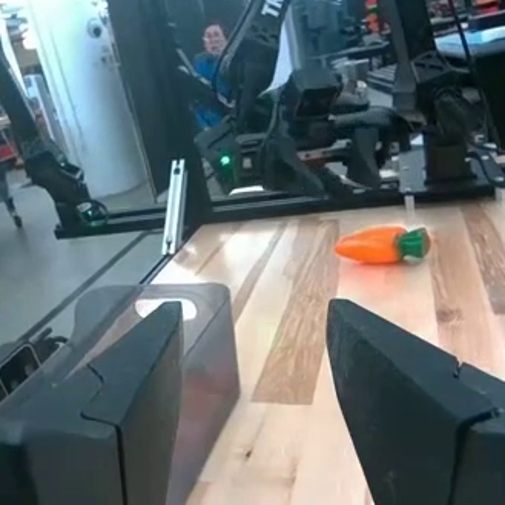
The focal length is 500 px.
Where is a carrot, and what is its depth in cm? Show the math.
Location: (382, 244)
Edge pixels: (336, 244), (429, 244)
Apparent size = 429 - 336 = 93 px
True size ≈ 9.1 cm
Depth = focal length · true size / apparent size = 500 · 9.1 / 93 = 48.9 cm
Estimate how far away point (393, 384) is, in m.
0.080
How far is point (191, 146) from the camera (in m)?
0.747
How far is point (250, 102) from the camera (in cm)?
57.1
